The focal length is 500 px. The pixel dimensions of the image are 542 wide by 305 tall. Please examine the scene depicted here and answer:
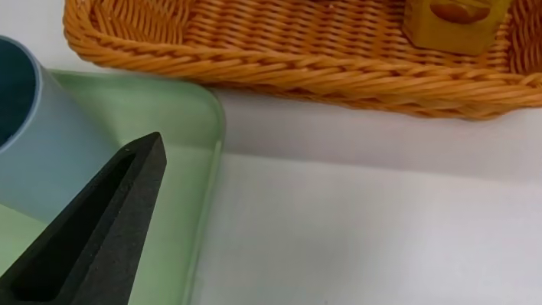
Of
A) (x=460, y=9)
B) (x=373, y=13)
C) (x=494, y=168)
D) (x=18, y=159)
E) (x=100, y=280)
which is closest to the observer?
(x=100, y=280)

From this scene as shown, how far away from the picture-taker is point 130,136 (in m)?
0.344

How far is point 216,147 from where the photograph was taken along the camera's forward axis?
1.073 feet

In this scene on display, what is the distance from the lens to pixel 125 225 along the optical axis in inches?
3.82

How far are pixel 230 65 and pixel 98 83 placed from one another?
14.4 cm

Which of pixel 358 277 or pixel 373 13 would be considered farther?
pixel 373 13

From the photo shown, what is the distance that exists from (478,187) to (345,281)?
103mm

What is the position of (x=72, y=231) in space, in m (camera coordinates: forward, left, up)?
(0.089, 0.034, -0.014)

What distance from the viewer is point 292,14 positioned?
1.175 feet

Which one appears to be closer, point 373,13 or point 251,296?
point 251,296

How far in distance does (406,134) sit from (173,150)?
154mm

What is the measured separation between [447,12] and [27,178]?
24.6 centimetres

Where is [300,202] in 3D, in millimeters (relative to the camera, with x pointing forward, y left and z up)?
(312, -19, -32)

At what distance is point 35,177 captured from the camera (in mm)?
253

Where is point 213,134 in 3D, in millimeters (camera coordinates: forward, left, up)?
(337, 38, 12)

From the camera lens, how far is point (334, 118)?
13.19 inches

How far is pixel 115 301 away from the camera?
0.297ft

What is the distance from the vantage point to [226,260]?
11.91 inches

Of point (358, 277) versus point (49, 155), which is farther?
point (358, 277)

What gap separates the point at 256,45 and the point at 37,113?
16.4 centimetres

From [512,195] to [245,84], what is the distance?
0.610 ft

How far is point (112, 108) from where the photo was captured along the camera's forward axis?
1.164ft

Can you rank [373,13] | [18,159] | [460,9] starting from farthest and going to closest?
1. [373,13]
2. [460,9]
3. [18,159]
